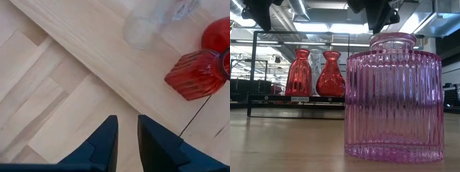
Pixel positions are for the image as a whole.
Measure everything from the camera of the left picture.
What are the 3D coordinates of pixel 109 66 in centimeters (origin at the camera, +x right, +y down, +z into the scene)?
(-0.8, -2.9, 30.5)

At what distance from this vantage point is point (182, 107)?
0.312 m

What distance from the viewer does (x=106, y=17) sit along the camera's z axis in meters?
0.311

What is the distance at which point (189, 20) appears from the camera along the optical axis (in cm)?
32.6

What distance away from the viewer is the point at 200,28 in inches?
12.86

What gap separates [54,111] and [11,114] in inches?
2.71

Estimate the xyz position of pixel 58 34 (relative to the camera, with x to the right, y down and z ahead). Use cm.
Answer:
(-8.4, -7.7, 30.0)

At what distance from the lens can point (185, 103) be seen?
313mm

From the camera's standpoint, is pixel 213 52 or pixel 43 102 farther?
pixel 43 102

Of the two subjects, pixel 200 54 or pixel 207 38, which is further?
pixel 207 38

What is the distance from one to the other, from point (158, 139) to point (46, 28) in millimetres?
274

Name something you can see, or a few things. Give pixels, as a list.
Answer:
- clear vase (162, 4)

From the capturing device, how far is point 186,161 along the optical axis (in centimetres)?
6.1

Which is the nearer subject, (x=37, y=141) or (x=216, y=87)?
(x=216, y=87)

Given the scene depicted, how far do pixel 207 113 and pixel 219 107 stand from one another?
0.023m

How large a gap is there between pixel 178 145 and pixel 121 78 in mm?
236

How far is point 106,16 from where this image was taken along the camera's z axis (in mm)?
311

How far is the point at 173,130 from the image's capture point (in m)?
0.307
